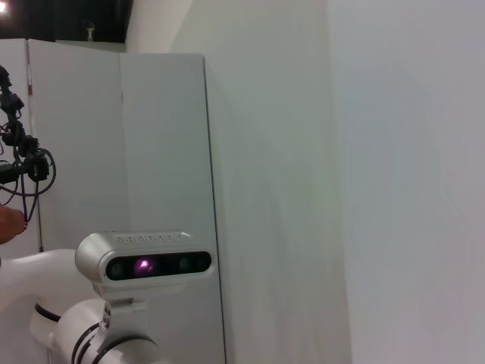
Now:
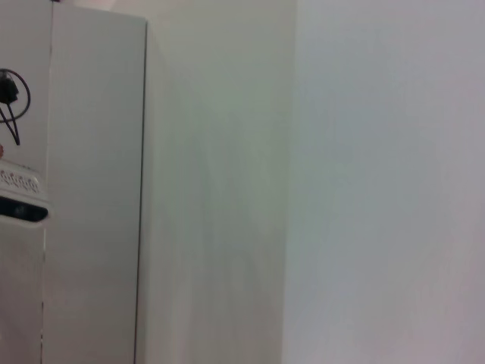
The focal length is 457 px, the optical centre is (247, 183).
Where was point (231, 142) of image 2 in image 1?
[290, 171]
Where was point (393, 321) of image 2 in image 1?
[448, 347]
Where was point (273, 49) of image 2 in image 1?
[319, 84]
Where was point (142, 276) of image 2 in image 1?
[224, 296]
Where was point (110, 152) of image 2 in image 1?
[185, 184]
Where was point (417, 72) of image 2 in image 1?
[445, 113]
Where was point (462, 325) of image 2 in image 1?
out of view
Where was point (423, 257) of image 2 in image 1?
[468, 287]
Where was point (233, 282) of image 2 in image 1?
[306, 304]
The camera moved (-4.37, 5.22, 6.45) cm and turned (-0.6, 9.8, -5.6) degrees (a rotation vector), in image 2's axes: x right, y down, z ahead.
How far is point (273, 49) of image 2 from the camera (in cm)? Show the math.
In image 1: (319, 84)
Lens distortion: small
With the camera's turn undone = (319, 84) rotated by (0.6, -9.8, 5.6) degrees = (250, 84)
Disparity in y = 84 - 49 = 35 px
Pixels from centre = 84 - 183 = -99 px
Depth = (focal length · move down - pixels from centre · move ahead) / disparity = (457 · 5.22 - (-99) · 6.45) / 35 = (2385.54 - (-638.55)) / 35 = 3024.09 / 35 = 86.4 cm
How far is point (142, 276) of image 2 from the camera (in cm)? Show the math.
In image 1: (224, 296)
Lens distortion: small
With the camera's turn undone = (224, 296) rotated by (0.6, -9.8, 5.6) degrees = (133, 287)
Disparity in y = 287 - 276 = 11 px
Pixels from centre = 287 - 183 = 104 px
Depth = (focal length · move down - pixels from centre · move ahead) / disparity = (457 · 5.22 - 104 · 6.45) / 11 = (2385.54 - 670.8) / 11 = 1714.74 / 11 = 155.9 cm
